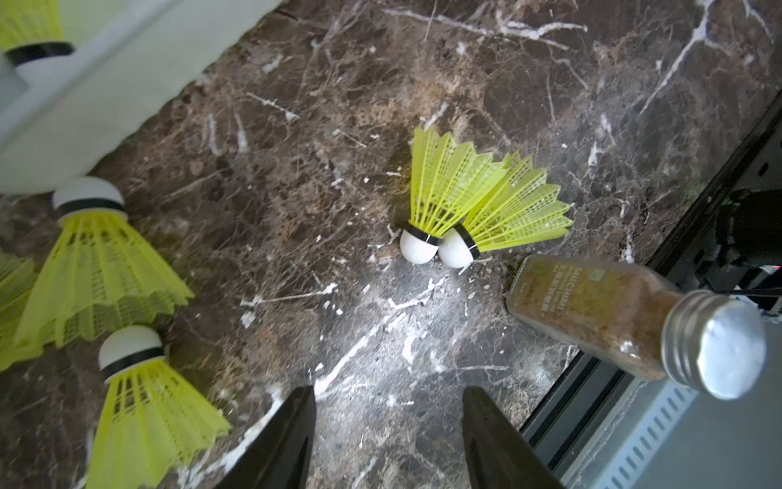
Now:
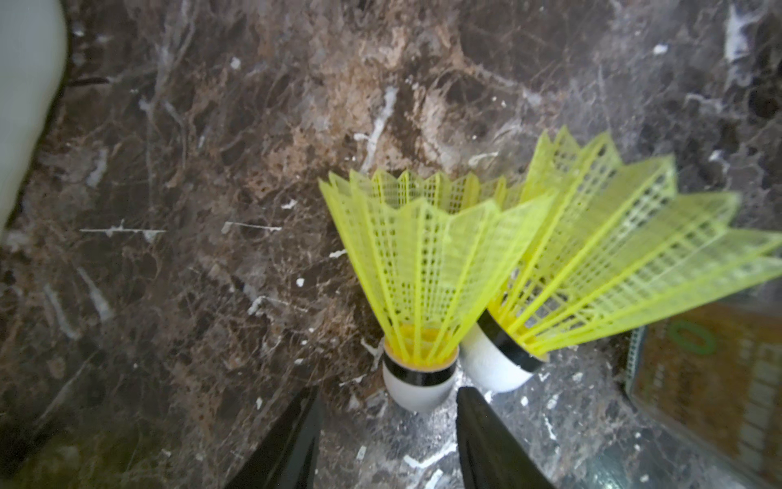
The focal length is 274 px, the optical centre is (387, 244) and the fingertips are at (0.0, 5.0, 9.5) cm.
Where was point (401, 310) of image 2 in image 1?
[435, 195]
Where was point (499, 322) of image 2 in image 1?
[467, 228]
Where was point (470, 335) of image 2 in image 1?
[450, 233]
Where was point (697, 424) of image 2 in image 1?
[531, 303]
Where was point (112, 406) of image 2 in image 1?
[224, 206]
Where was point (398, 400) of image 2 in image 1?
[405, 255]
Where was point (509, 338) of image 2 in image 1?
[469, 237]
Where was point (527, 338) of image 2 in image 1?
[477, 237]
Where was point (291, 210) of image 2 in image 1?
[374, 139]
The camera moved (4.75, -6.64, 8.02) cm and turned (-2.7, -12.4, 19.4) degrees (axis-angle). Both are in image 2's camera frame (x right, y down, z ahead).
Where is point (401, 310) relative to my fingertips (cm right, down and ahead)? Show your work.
Same point in image 1: (435, 195)
Lens distortion: small
Without the rotation = (435, 195) rotated by (2.7, 12.4, -19.4) degrees = (476, 154)
Shift in y = 154 − 310 = -156 px
Pixels from centre = 154 − 244 = -90 px
Depth = (focal length × move down − pixels from centre × move ahead) ÷ shift = (274 × (-6.64) − (-90) × 8.02) ÷ (-156) = (-1819.36 − (-721.8)) ÷ (-156) = -1097.56 ÷ (-156) = 7.0 cm
Right of the camera = (x − centre x) × depth ÷ focal length = (401 − 387) × 7.0 ÷ 274 = 0.4 cm
Down from the camera = (y − centre y) × depth ÷ focal length = (310 − 244) × 7.0 ÷ 274 = 1.7 cm
From the fingertips = (right, down, depth) − fingertips = (0.4, 1.7, 7.0) − (0.0, 5.0, 9.5) = (0.4, -3.3, -2.5) cm
Would closing now pinch that exact spot? no
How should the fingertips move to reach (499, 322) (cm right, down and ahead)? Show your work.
Same point in image 1: (467, 228)
Lens distortion: small
Without the rotation = (467, 228) rotated by (2.7, 12.4, -19.4) degrees = (523, 174)
Shift in y = 174 − 322 = -148 px
Pixels from centre = 174 − 244 = -70 px
Depth = (focal length × move down − pixels from centre × move ahead) ÷ shift = (274 × (-6.64) − (-70) × 8.02) ÷ (-148) = (-1819.36 − (-561.4)) ÷ (-148) = -1257.96 ÷ (-148) = 8.5 cm
Right of the camera = (x − centre x) × depth ÷ focal length = (499 − 387) × 8.5 ÷ 274 = 3.5 cm
Down from the camera = (y − centre y) × depth ÷ focal length = (322 − 244) × 8.5 ÷ 274 = 2.4 cm
From the fingertips = (right, down, depth) − fingertips = (3.5, 2.4, 8.5) − (0.0, 5.0, 9.5) = (3.5, -2.6, -1.0) cm
Would closing now pinch that exact spot? no
